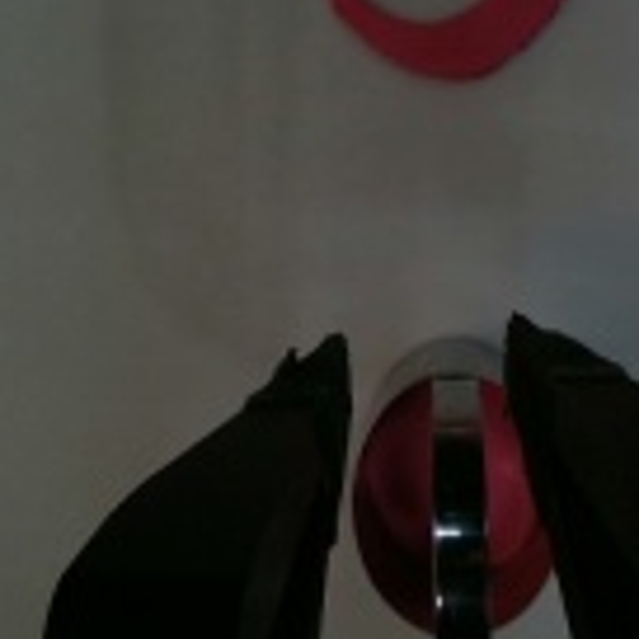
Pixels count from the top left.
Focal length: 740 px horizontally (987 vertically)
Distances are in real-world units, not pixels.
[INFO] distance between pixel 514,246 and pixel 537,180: 0.6 inches
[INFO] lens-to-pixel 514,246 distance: 7.6 inches
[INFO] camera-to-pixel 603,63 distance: 7.2 inches
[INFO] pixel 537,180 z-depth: 7.5 inches
